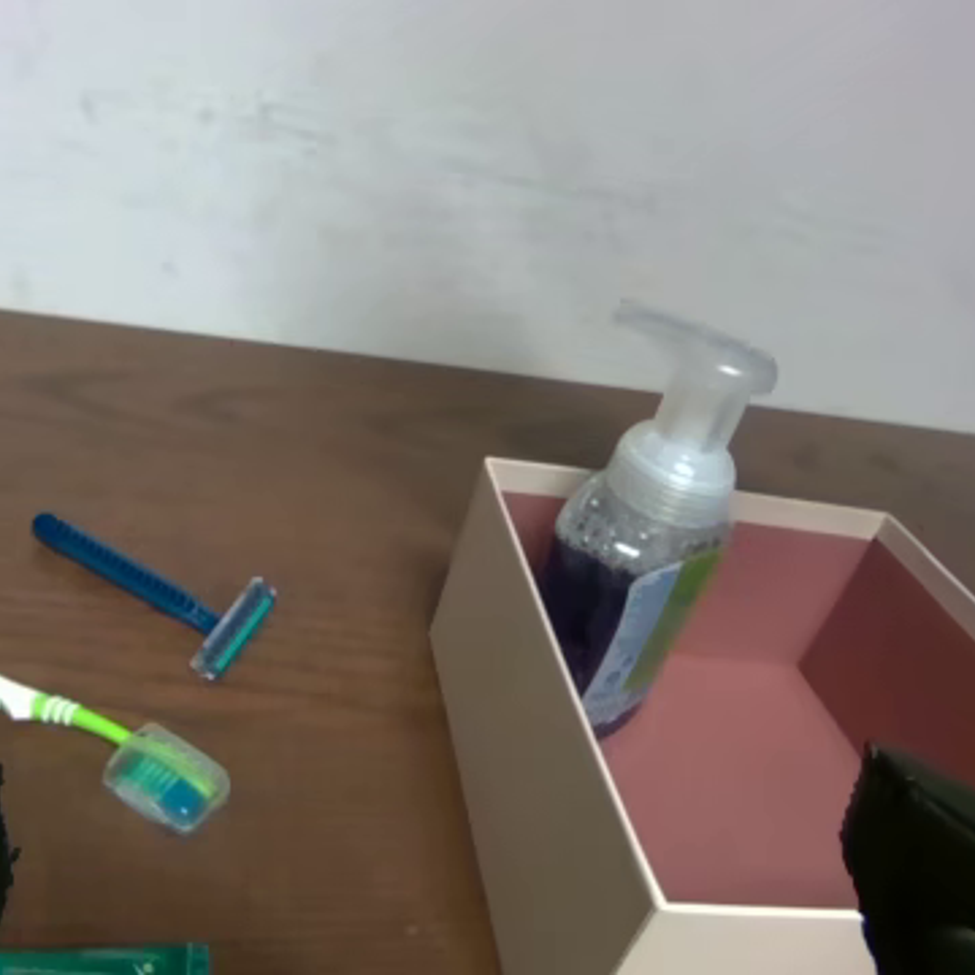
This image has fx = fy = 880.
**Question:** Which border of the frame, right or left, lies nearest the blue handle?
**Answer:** Left

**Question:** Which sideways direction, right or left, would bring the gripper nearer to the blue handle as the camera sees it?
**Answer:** Left

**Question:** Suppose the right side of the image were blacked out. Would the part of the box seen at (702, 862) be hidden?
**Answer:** Yes

